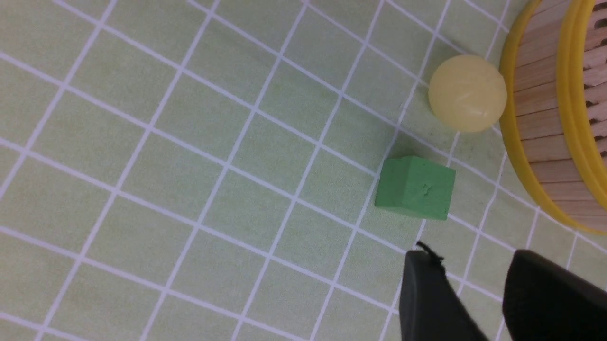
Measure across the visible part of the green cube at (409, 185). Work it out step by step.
True span ~ 4.7 cm
Endpoints: (380, 178), (451, 195)
Span in pixels = sqrt((451 - 380)**2 + (195 - 178)**2) = 73 px
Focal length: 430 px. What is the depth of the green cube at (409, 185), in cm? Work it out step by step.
Distance = focal length * true span / span in pixels = 430 * 4.7 / 73 = 27.7 cm
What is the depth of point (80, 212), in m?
0.228
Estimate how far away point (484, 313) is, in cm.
32.4
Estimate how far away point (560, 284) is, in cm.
9.8
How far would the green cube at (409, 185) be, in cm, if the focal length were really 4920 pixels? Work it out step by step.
Distance = focal length * true span / span in pixels = 4920 * 4.7 / 73 = 316.8 cm
